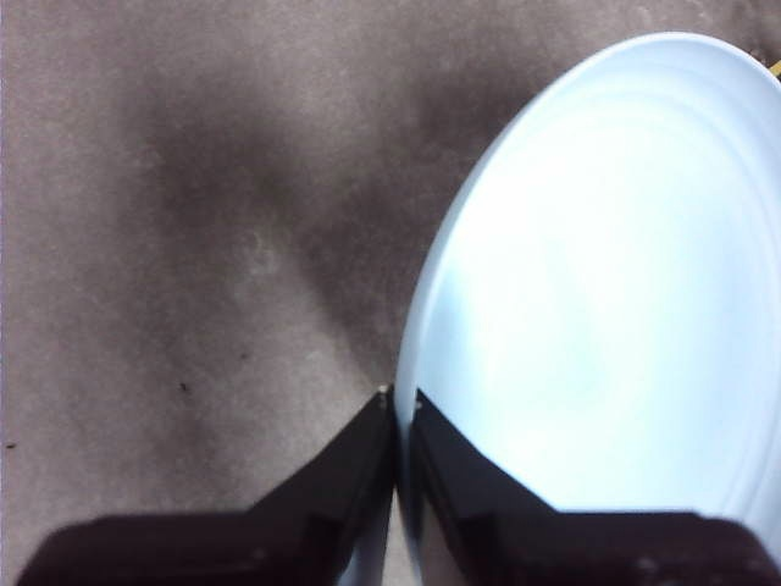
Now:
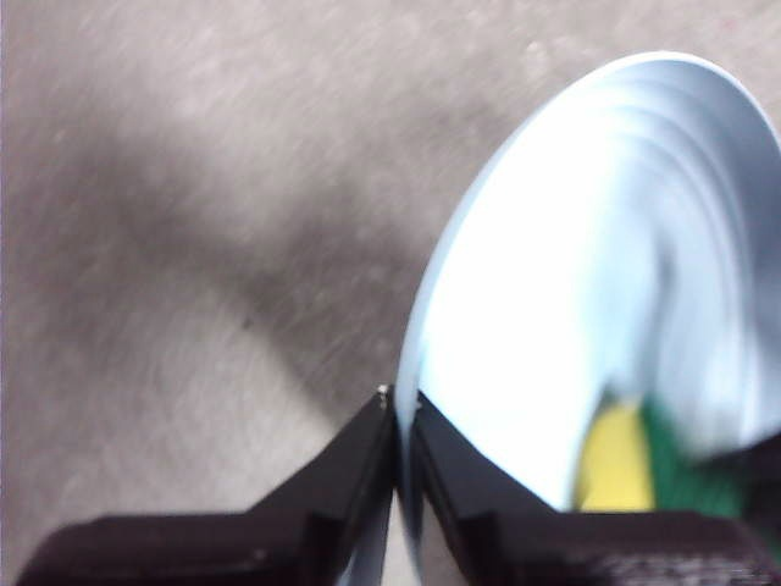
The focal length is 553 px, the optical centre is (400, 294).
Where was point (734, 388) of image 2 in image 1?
out of view
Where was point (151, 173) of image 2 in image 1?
[409, 121]
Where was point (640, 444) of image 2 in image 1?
out of view
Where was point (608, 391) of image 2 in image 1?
out of view
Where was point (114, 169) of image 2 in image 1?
[381, 112]
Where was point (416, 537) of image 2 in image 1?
on the gripper
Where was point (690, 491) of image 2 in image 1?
out of view
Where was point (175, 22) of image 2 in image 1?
out of view
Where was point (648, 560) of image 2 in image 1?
on the gripper
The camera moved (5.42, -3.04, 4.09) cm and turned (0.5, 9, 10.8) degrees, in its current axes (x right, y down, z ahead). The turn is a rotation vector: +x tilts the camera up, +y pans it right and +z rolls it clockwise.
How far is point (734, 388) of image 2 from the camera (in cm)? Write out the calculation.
Match in image 1: out of view, so can't triangulate
Depth by eye ≈ 20.4 cm
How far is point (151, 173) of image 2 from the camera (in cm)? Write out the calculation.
Match in image 1: (409, 121)
Lens distortion: small
Corrected for the turn = (409, 121) rotated by (-0.5, -9, -10.8) degrees = (289, 133)
Disparity in x = 289 − 151 = 138 px
Pixels from centre = 289 − 400 = -111 px
Depth = (focal length × move right − pixels from centre × move ahead) ÷ disparity = (553 × 5.42 − (-111) × 4.09) ÷ 138 = (2997.26 − (-453.99)) ÷ 138 = 3451.25 ÷ 138 = 25.0 cm
